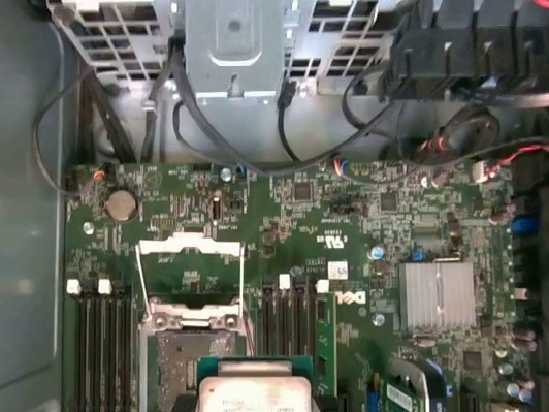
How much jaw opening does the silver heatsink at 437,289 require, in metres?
~0.046m
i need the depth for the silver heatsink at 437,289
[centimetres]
~26.1cm
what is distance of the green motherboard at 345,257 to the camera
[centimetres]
~27.4cm
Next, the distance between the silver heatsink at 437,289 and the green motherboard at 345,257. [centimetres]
~6.1cm
